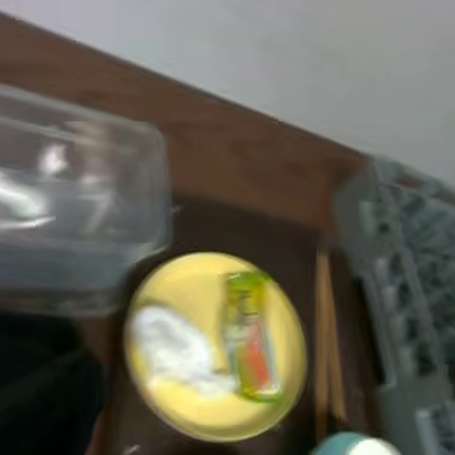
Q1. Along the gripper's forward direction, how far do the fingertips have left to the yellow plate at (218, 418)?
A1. Looks like 18.9 cm.

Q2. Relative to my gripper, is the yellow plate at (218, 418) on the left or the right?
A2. Left, I think.

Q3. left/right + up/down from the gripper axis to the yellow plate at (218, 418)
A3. You'd move 5.7 cm to the left and 25.0 cm down.

